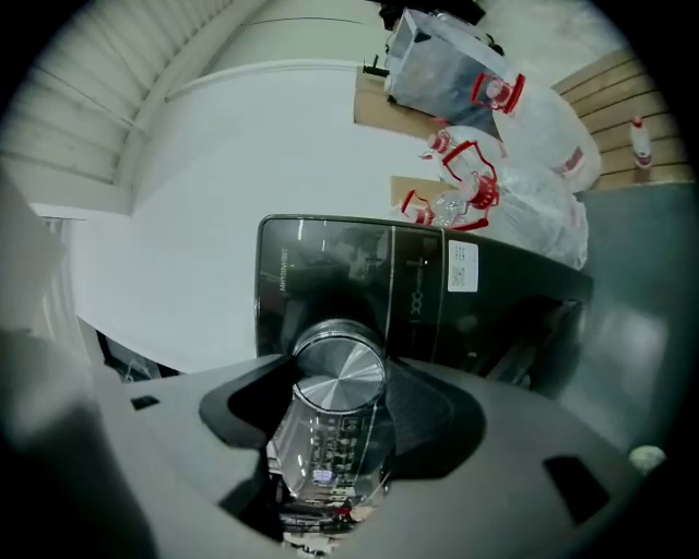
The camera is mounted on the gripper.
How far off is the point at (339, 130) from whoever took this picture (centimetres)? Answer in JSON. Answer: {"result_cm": 76.3}
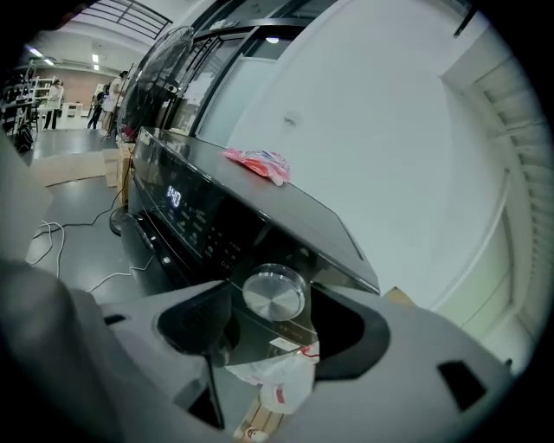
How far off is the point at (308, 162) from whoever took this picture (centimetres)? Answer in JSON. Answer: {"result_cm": 77.5}
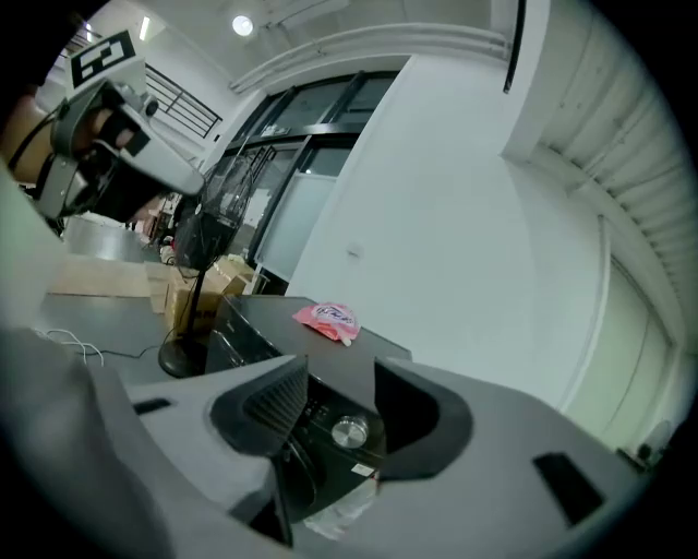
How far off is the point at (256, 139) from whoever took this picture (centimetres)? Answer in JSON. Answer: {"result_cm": 213.9}
